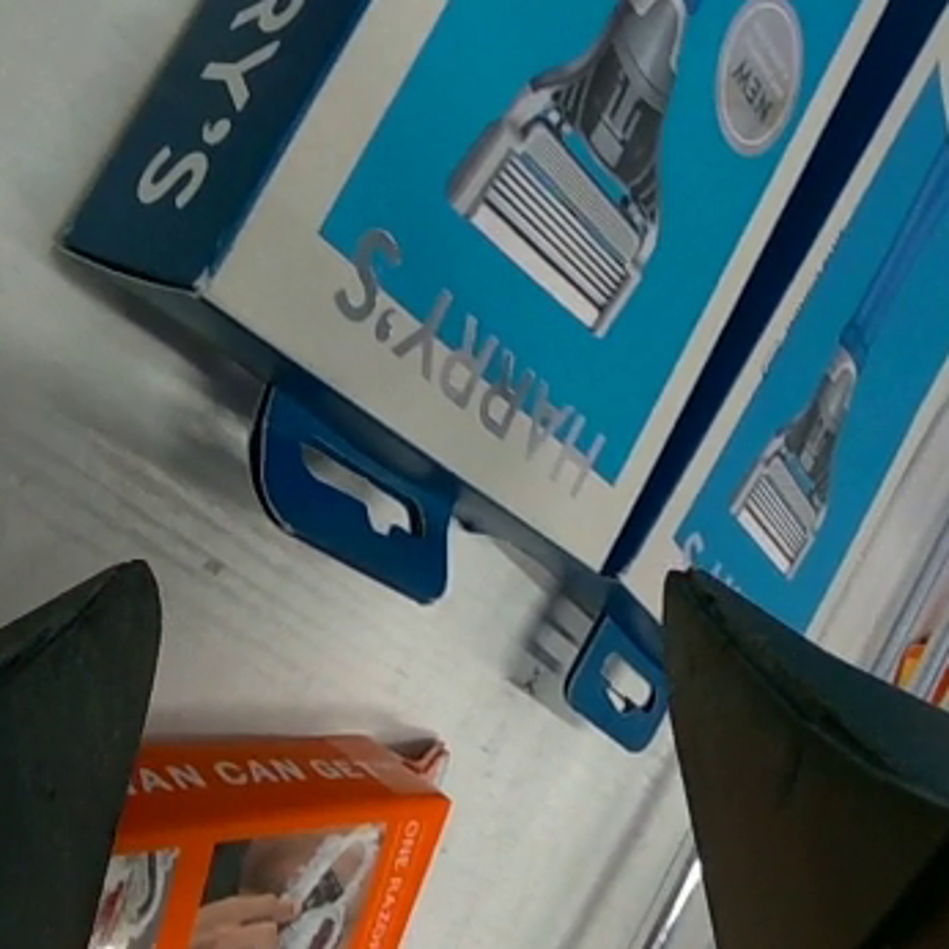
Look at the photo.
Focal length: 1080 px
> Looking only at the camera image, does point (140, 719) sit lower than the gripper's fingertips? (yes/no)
Yes.
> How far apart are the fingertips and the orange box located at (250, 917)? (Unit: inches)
It's 2.7 in.
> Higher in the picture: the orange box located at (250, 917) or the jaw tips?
In the picture, the jaw tips appear higher than the orange box located at (250, 917).
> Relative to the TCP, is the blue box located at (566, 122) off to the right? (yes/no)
yes
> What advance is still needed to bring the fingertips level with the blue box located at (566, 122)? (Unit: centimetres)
6.2 cm along the approach axis.
